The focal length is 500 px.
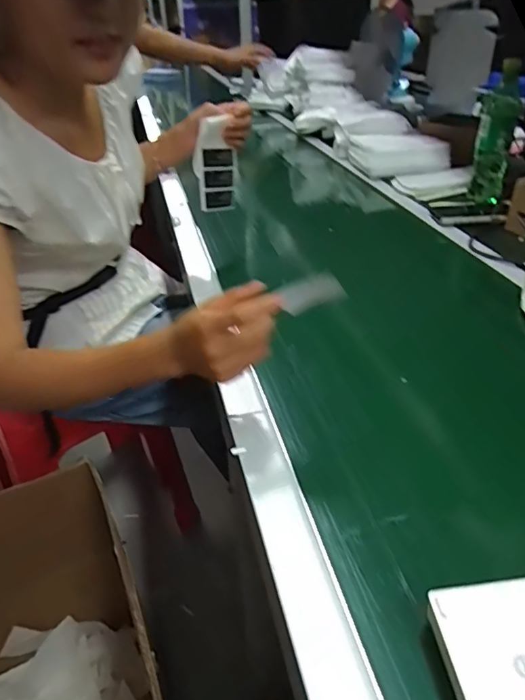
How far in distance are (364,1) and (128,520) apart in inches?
84.11

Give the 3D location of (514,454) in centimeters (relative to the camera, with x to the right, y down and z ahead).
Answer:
(37.4, 15.5, 73.6)

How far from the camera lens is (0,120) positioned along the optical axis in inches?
20.61

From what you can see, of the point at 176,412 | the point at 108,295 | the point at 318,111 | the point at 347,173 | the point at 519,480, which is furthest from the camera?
the point at 318,111

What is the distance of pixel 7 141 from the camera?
0.534 metres

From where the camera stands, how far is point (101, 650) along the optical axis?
998 mm

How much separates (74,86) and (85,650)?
99.2cm

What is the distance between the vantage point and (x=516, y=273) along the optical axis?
722mm

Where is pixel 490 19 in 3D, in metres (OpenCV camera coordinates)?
(0.694, -1.006, 1.525)

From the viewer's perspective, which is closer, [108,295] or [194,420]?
[108,295]

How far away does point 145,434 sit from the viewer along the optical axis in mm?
1543

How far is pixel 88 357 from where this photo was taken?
53.5 cm

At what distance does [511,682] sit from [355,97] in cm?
156.3

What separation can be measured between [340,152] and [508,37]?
76.2 centimetres

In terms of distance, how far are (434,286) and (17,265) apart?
0.803 m

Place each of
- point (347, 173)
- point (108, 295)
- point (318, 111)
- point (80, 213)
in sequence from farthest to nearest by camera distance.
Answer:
point (318, 111)
point (347, 173)
point (108, 295)
point (80, 213)

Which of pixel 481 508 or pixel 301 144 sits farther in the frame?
pixel 301 144

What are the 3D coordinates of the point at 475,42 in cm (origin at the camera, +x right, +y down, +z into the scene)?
(67.0, -96.6, 157.2)

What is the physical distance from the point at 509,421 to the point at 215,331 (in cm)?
52.3

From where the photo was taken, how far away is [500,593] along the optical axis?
308mm

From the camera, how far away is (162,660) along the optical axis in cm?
108.9

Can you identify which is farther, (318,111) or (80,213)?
(318,111)

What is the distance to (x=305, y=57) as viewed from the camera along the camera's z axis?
59.67 inches
